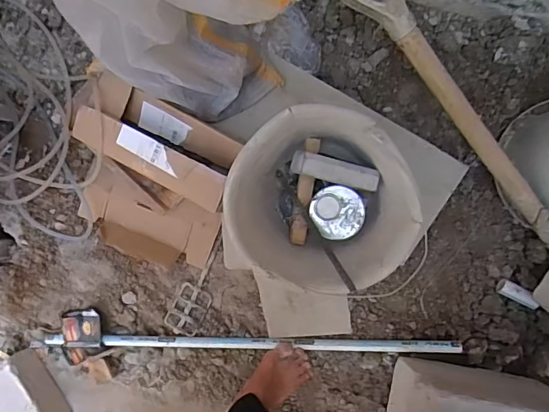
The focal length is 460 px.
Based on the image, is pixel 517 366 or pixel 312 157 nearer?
pixel 312 157

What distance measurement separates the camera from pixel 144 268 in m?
0.998

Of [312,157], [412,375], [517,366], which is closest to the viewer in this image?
[312,157]

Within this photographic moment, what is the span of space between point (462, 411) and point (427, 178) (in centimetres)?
40.9

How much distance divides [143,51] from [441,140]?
0.598m

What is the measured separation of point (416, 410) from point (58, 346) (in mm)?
805

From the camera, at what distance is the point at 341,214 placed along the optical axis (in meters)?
0.821

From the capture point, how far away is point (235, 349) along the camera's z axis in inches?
39.01

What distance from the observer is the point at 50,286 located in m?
1.012

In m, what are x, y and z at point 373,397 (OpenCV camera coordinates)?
(0.204, 0.395, 0.947)

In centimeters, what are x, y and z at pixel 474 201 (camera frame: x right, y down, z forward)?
(40.2, -0.9, 93.2)

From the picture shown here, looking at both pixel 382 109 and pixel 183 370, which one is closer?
pixel 382 109

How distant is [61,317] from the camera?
1.008m

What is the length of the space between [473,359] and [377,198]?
39.5 cm

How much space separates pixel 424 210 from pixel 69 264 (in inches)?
30.23

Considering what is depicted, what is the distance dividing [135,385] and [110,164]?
510 mm

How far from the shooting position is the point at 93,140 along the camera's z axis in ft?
2.745

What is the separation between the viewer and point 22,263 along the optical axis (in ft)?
3.342

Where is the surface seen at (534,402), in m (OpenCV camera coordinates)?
(0.518, 0.391, 0.926)

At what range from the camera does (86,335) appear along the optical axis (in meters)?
1.011

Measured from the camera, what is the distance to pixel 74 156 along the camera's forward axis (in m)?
0.962

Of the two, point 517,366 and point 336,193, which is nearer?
point 336,193

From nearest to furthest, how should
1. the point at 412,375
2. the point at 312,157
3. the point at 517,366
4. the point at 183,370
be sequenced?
the point at 312,157 → the point at 412,375 → the point at 517,366 → the point at 183,370
